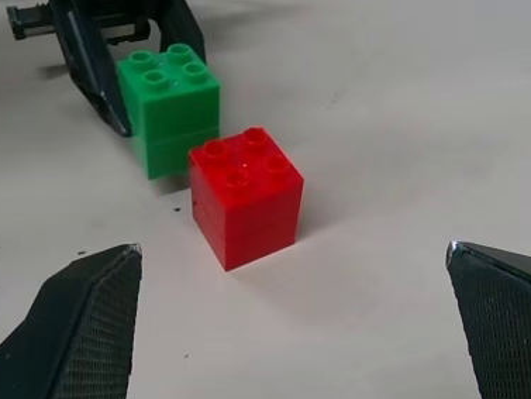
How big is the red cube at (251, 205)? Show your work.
Physical span ≈ 4.6 cm
Edges: (224, 138), (270, 252)
Apparent span = √((270 - 224)² + (252 - 138)²) = 123 px
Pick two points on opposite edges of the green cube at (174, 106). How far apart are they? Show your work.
Physical span ≈ 4.7 cm
Edges: (163, 53), (187, 169)
Apparent span = √((187 - 163)² + (169 - 53)²) = 118 px
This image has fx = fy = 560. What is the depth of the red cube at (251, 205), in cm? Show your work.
Distance = focal length × physical span / apparent span = 560 × 4.6 / 123 = 20.9 cm
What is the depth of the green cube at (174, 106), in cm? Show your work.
Distance = focal length × physical span / apparent span = 560 × 4.7 / 118 = 22.3 cm
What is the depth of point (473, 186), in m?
0.248
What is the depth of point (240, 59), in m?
0.304
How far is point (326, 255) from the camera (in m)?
0.221
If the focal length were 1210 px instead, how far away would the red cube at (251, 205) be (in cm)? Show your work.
Distance = focal length × physical span / apparent span = 1210 × 4.6 / 123 = 45.3 cm
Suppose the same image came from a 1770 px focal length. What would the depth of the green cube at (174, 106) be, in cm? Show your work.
Distance = focal length × physical span / apparent span = 1770 × 4.7 / 118 = 70.5 cm
